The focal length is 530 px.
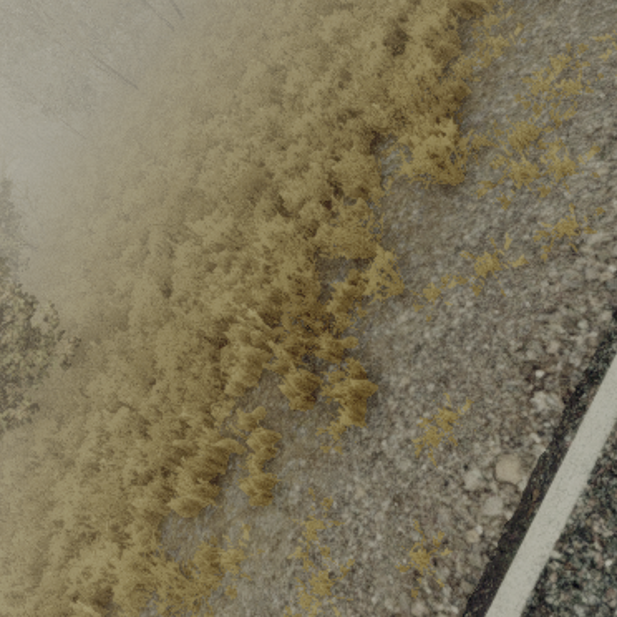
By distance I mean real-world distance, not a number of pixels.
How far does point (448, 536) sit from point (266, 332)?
3149 millimetres

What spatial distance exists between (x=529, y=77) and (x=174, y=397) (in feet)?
17.6

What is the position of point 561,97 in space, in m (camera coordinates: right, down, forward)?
(2.22, -1.91, 5.07)

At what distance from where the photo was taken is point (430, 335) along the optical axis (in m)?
4.82

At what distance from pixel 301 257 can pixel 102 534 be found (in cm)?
429

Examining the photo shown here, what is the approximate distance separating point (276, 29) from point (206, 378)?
853 cm

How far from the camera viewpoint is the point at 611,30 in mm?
5112

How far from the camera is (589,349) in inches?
151

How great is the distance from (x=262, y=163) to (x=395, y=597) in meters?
7.00

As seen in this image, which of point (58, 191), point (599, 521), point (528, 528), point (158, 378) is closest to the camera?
point (599, 521)

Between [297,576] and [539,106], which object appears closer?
[297,576]

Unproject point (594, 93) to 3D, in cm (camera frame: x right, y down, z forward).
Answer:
(240, -186, 490)

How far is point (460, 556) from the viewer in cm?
377

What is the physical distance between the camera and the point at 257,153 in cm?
902

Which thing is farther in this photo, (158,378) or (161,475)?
(158,378)

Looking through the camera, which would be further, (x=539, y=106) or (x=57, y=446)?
(x=57, y=446)

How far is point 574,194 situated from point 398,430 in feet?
7.68

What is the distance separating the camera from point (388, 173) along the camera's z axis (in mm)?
6380

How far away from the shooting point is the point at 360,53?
26.3 feet

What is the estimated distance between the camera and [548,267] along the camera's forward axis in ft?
14.4

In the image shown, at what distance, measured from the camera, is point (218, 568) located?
5.16 metres

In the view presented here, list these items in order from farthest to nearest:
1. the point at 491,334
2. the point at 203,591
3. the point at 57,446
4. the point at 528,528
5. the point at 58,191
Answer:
the point at 58,191 → the point at 57,446 → the point at 203,591 → the point at 491,334 → the point at 528,528

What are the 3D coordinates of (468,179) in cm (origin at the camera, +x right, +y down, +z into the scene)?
(151, -127, 542)
